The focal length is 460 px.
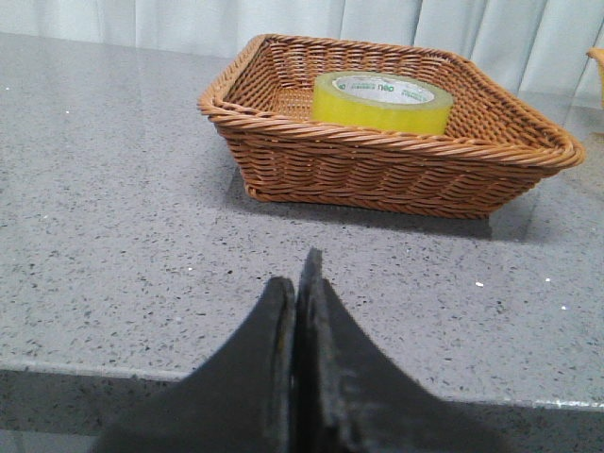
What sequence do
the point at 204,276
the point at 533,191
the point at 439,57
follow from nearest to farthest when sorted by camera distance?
the point at 204,276, the point at 533,191, the point at 439,57

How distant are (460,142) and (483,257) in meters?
0.07

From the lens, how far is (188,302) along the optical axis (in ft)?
0.72

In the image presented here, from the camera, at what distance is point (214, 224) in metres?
0.28

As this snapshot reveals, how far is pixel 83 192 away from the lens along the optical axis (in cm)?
30.5

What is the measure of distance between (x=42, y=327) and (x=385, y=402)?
18.2 cm

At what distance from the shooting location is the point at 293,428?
3.41 inches

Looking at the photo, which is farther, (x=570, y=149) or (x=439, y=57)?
(x=439, y=57)

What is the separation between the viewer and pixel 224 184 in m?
0.34

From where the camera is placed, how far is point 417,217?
0.32 meters

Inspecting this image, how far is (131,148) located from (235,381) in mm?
340

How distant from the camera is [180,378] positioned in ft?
0.62

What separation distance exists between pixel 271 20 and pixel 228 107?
1.666ft

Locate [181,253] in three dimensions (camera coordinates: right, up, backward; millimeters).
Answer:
(-67, -26, -255)

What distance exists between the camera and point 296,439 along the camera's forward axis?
8.5 cm

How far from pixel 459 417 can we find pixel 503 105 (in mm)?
375

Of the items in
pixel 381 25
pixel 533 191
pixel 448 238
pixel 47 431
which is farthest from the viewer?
pixel 381 25

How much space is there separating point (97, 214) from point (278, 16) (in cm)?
53.5

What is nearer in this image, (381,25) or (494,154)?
(494,154)

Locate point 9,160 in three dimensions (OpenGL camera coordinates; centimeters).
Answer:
(-21.0, 3.2, -33.5)

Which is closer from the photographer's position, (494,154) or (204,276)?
(204,276)

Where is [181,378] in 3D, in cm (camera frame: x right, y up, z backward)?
(-5.0, -7.1, -19.1)

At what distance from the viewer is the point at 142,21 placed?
71.6 centimetres
